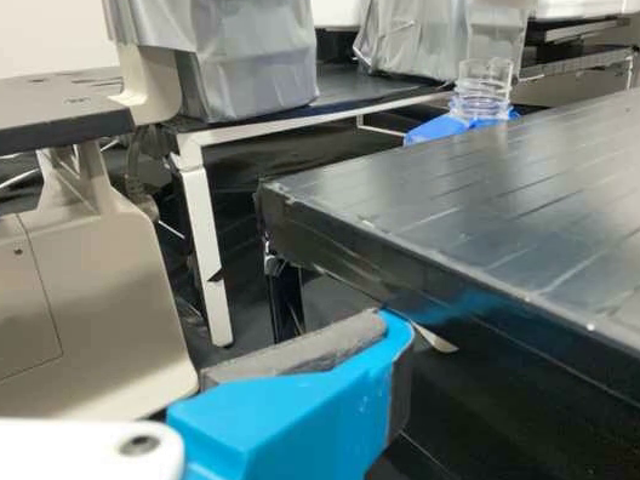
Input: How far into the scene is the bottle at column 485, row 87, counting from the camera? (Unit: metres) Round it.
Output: 0.32 metres
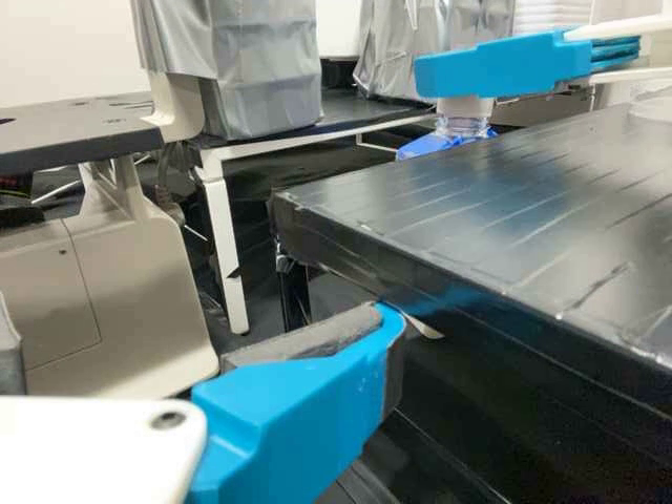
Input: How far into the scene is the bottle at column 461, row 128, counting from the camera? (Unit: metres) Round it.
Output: 0.32 metres
